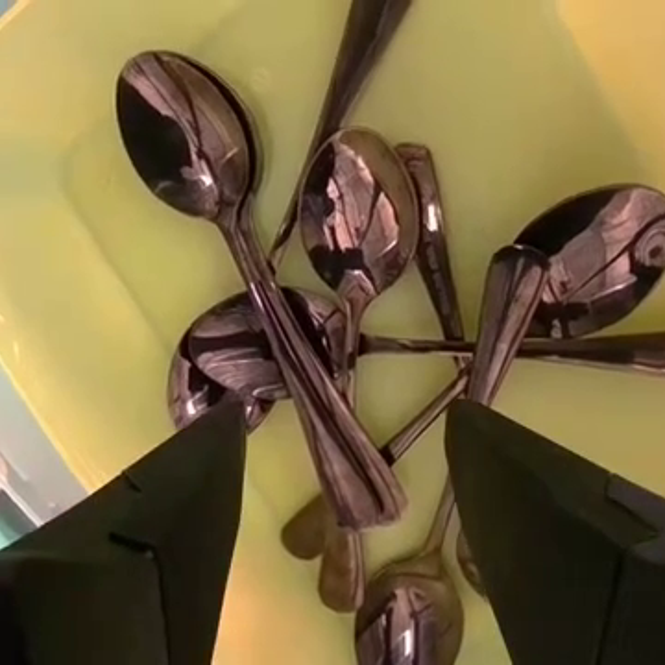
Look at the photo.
Hit the yellow tray located at column 568, row 95 from its right side, as seen in the image: would it move toward the picture's middle?
Answer: yes
Where, right or left, would the yellow tray located at column 568, row 95 be in a top-bottom flipped copy of the picture?
Answer: right
